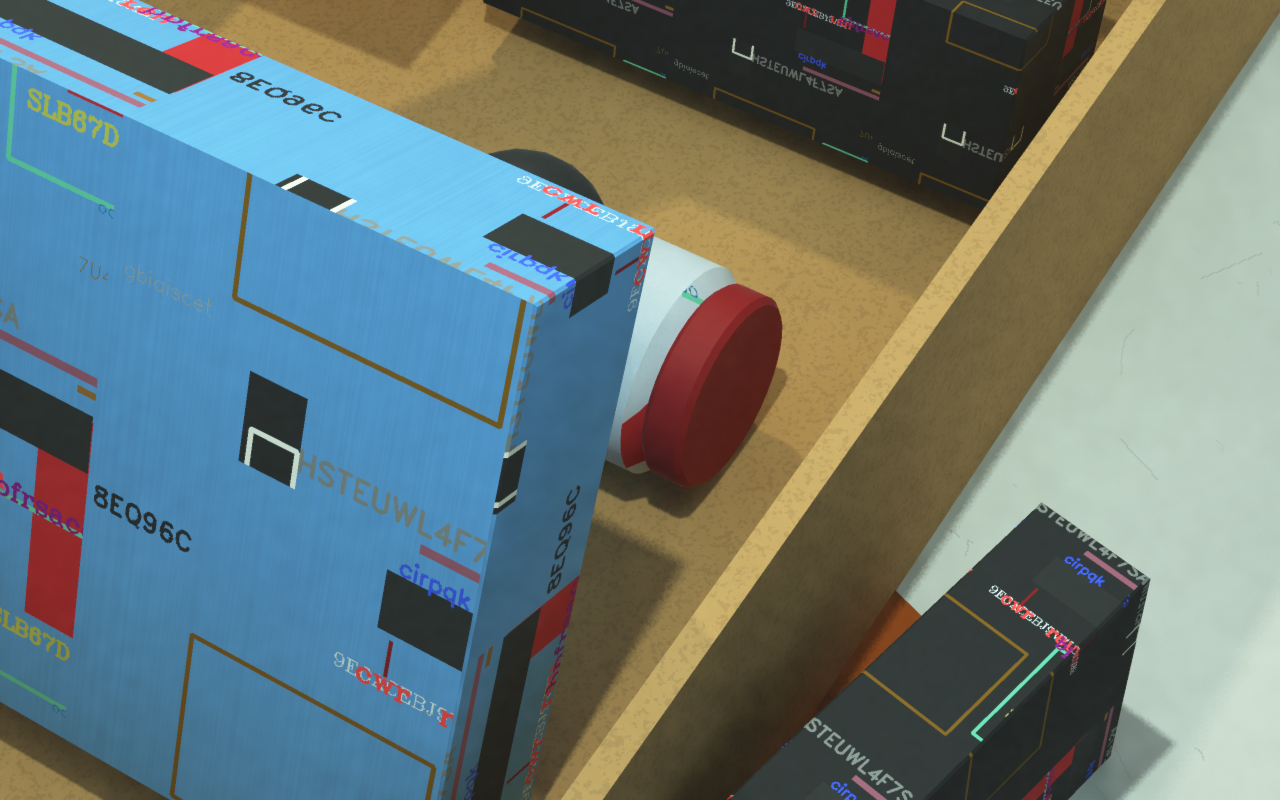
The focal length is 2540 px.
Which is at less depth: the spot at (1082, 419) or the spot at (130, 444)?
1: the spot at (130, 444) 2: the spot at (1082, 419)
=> 1: the spot at (130, 444)
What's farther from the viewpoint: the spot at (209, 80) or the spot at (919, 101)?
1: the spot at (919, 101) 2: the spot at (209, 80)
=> 1: the spot at (919, 101)
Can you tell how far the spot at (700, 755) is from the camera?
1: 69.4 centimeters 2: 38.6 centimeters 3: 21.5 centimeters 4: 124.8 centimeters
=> 1: 69.4 centimeters
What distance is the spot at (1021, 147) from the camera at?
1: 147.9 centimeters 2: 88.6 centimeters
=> 2: 88.6 centimeters
